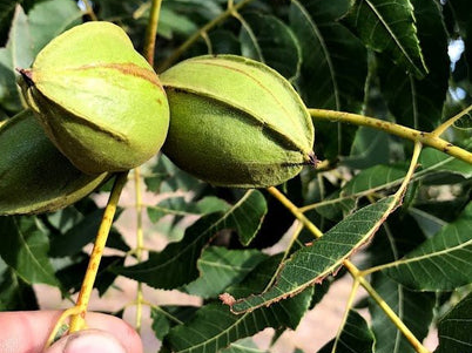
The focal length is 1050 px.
| the green pecan fruit at (236, 122) measured width | 32 mm. |
| range to the green pecan fruit at (236, 122) | 261 mm. |
| direct distance the yellow-green twig at (352, 267)–the green pecan fruit at (236, 122) | 68 mm. |
